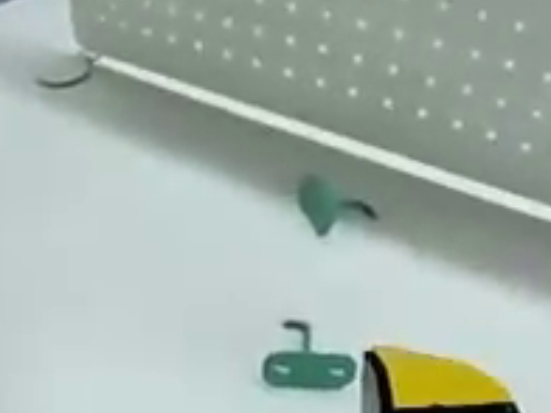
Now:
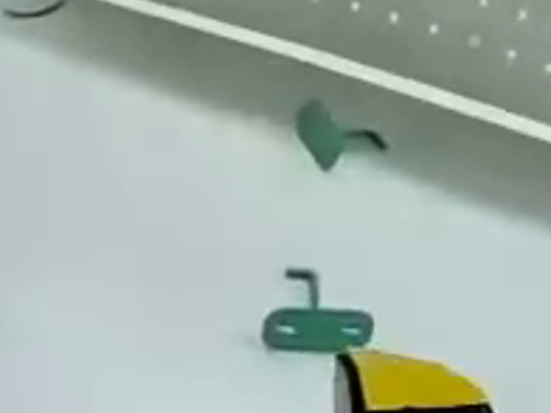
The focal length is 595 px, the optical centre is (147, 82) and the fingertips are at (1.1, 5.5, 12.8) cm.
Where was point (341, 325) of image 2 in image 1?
[329, 366]
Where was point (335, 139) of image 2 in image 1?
[331, 208]
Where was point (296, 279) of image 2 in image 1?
[291, 329]
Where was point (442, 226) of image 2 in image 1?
[427, 286]
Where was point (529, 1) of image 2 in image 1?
[508, 90]
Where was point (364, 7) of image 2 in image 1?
[361, 92]
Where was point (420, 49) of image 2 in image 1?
[410, 130]
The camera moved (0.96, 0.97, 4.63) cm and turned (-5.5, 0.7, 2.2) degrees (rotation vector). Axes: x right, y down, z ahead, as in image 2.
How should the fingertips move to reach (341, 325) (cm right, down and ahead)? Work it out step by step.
Same point in image 1: (329, 366)
Lens distortion: too large to triangulate
Depth ≈ 21.1 cm
Right of the camera ≈ 7.6 cm
Down from the camera ≈ 9.6 cm
From the fingertips = (right, down, depth) − fingertips = (7.6, 9.6, 21.1) − (1.1, 5.5, 12.8) = (6.5, 4.1, 8.3) cm
Would the fingertips close on that exact spot? no
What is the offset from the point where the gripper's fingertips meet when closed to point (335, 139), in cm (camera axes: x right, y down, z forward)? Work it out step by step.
Same point in image 1: (331, 208)
Lens distortion: too large to triangulate
Depth ≈ 29.6 cm
Right of the camera ≈ 9.7 cm
Down from the camera ≈ 3.0 cm
From the fingertips = (right, down, depth) − fingertips = (9.7, 3.0, 29.6) − (1.1, 5.5, 12.8) = (8.6, -2.5, 16.8) cm
Would the fingertips close on that exact spot? no
